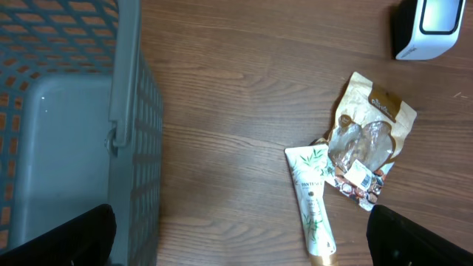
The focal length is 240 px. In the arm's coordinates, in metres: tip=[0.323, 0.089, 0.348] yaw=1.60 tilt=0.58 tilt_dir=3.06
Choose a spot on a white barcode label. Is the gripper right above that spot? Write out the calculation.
White barcode label: at (358, 174)
Where the gripper would land: (222, 174)
Error right in the image ≈ 0.246 m
Error up in the image ≈ 0.002 m
Image right, in the arm's axes = (cos(yaw), sin(yaw)) = (cos(1.60), sin(1.60)) = (-0.029, 1.000)
Image up, in the arm's axes = (-sin(yaw), cos(yaw)) = (-1.000, -0.029)
Move = error right × image right + error up × image up = 0.246 × (-0.029, 1.000) + 0.002 × (-1.000, -0.029) = (-0.009, 0.246) m
New position = tip + move = (0.323, 0.089) + (-0.009, 0.246) = (0.314, 0.335) m
Distance to move = √((-0.009)² + 0.246²) = 0.246 m
Lined up (within 0.02 m)? 0.246 ≥ 0.02, so no
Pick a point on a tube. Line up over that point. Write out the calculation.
Tube: at (311, 166)
Where the gripper would land: (222, 174)
Error right in the image ≈ 0.158 m
Error up in the image ≈ 0.016 m
Image right, in the arm's axes = (cos(yaw), sin(yaw)) = (cos(1.60), sin(1.60)) = (-0.029, 1.000)
Image up, in the arm's axes = (-sin(yaw), cos(yaw)) = (-1.000, -0.029)
Move = error right × image right + error up × image up = 0.158 × (-0.029, 1.000) + 0.016 × (-1.000, -0.029) = (-0.021, 0.158) m
New position = tip + move = (0.323, 0.089) + (-0.021, 0.158) = (0.302, 0.247) m
Distance to move = √((-0.021)² + 0.158²) = 0.159 m
Lined up already (within 0.02 m)? 0.159 ≥ 0.02, so no
